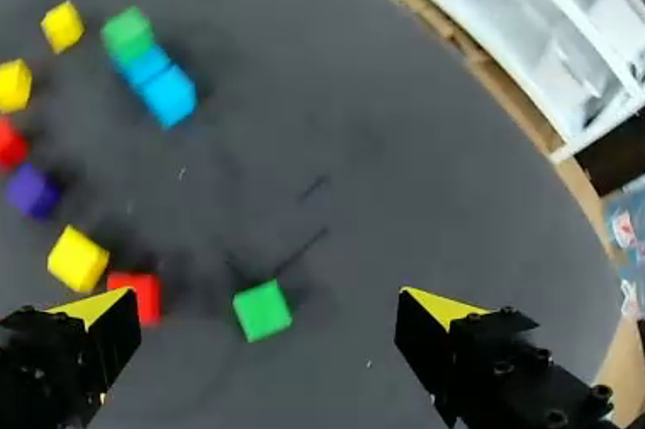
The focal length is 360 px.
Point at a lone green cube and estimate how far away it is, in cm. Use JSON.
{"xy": [262, 309], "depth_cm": 22.1}
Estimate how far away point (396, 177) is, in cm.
30.7
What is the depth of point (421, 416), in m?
0.226
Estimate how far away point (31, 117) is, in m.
0.281
